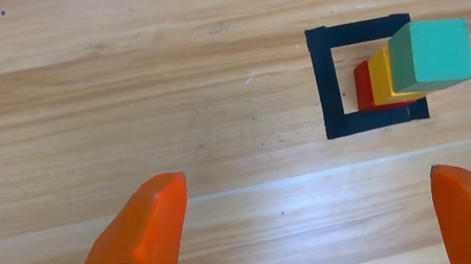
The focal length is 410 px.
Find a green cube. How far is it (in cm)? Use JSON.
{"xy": [430, 50], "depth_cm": 26.8}
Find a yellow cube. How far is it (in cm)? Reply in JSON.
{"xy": [384, 92], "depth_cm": 32.2}
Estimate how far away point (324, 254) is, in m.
0.379
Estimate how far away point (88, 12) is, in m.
0.360
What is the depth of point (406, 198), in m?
0.388
